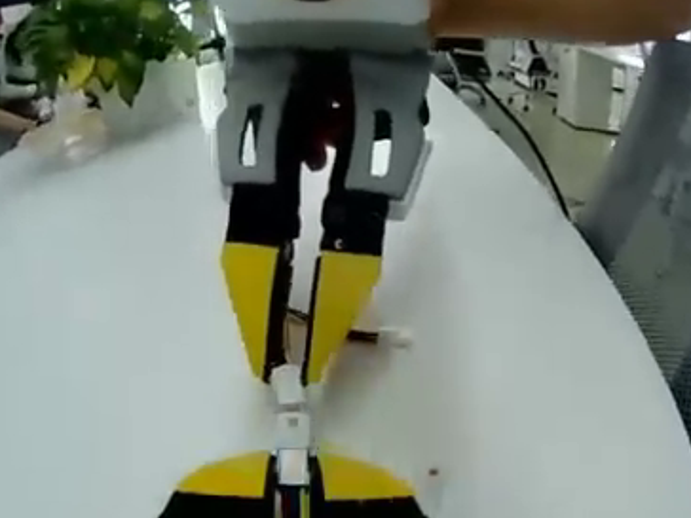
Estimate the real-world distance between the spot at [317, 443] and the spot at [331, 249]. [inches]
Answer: About 3.2in
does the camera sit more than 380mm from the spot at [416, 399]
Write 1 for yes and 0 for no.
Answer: 0
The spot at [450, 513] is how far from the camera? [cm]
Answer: About 12.3cm
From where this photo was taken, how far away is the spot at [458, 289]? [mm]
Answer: About 229mm
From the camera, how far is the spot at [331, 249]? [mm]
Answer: About 139mm
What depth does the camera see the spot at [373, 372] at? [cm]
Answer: About 18.3cm
